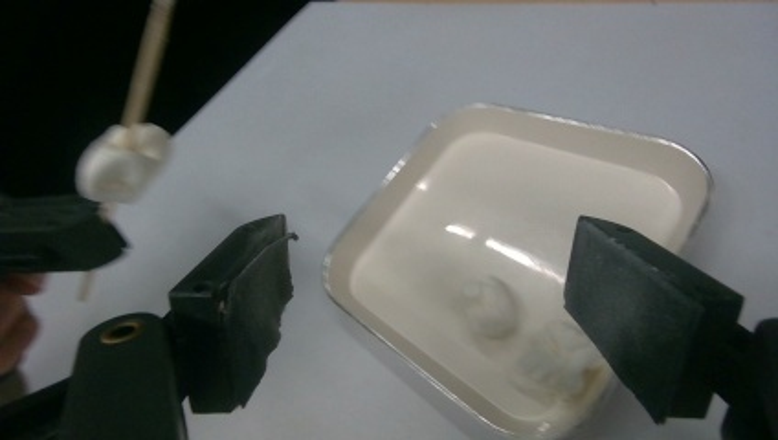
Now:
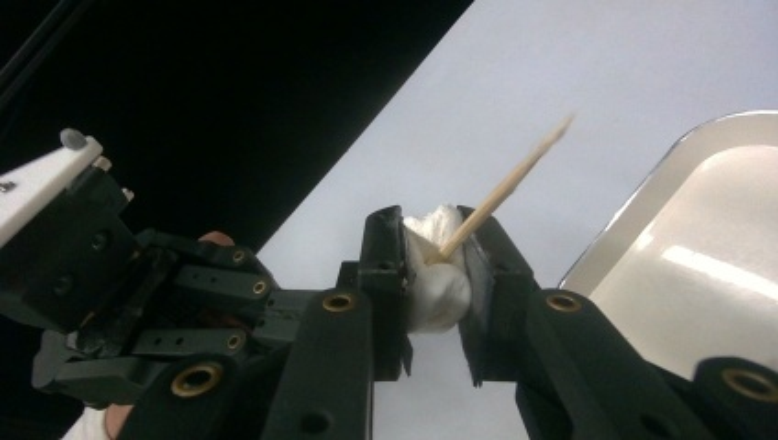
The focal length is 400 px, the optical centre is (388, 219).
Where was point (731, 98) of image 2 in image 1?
[476, 97]
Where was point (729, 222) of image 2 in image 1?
[462, 189]
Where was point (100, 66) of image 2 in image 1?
out of view
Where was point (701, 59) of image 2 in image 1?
[463, 68]
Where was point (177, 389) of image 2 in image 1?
on the gripper
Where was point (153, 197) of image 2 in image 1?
out of view
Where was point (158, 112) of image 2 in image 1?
out of view
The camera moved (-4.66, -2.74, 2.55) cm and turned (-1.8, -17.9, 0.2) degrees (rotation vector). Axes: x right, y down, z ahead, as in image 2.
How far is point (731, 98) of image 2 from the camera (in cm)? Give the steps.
Same point in image 1: (476, 97)
Lens distortion: small
Corrected for the turn = (476, 97) rotated by (1.8, 17.9, -0.2) degrees = (623, 65)
Parallax in x = 623 − 731 = -108 px
Pixels from centre = 623 − 388 = 235 px
Depth = (focal length × move right − pixels from centre × move ahead) / parallax = (400 × (-4.66) − 235 × 2.55) / (-108) = (-1864 − 599.25) / (-108) = -2463.25 / (-108) = 22.8 cm
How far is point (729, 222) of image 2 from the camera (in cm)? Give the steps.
Same point in image 1: (462, 189)
Lens distortion: small
Corrected for the turn = (462, 189) rotated by (1.8, 17.9, -0.2) degrees = (604, 171)
Parallax in x = 604 − 729 = -125 px
Pixels from centre = 604 − 388 = 216 px
Depth = (focal length × move right − pixels from centre × move ahead) / parallax = (400 × (-4.66) − 216 × 2.55) / (-125) = (-1864 − 550.8) / (-125) = -2414.8 / (-125) = 19.3 cm
